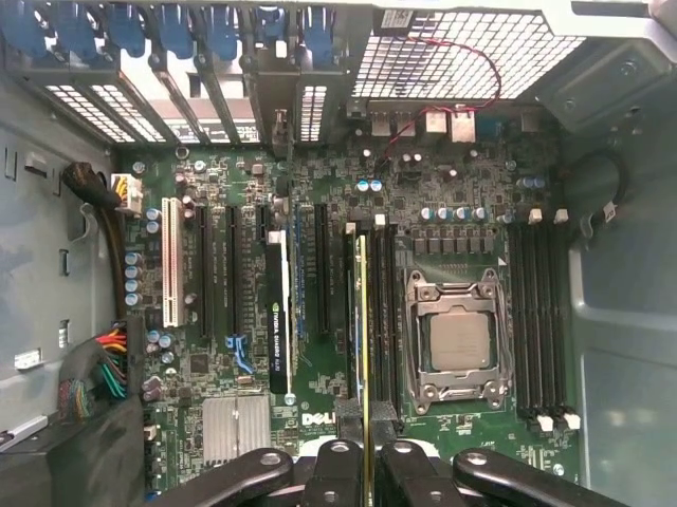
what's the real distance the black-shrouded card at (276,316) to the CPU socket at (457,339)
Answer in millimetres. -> 142
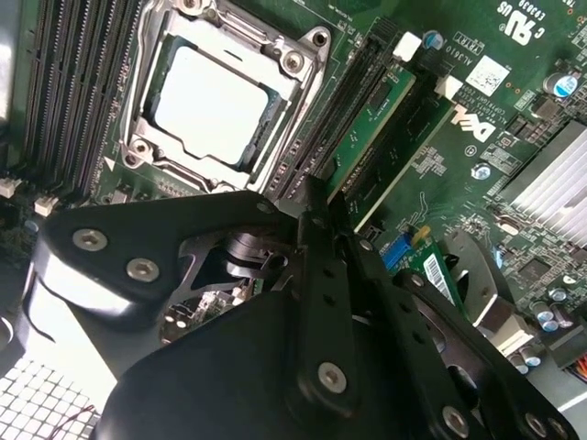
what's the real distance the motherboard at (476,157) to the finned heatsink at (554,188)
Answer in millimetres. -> 34
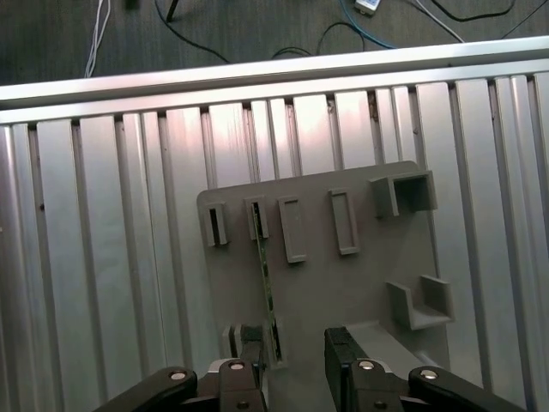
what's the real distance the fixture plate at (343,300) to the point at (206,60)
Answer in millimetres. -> 1076
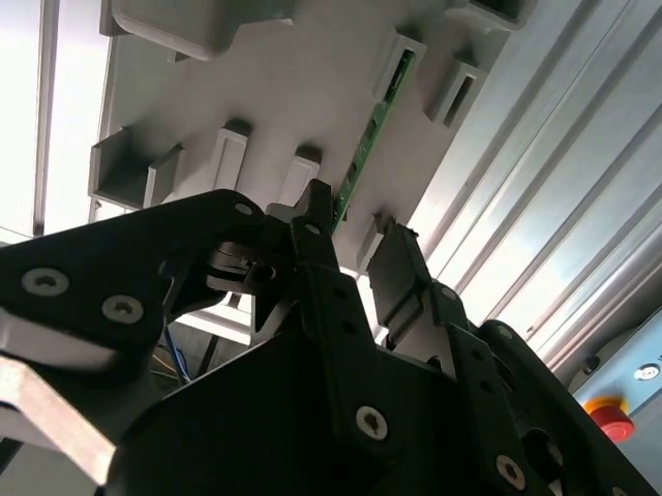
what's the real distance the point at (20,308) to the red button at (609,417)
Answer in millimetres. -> 383
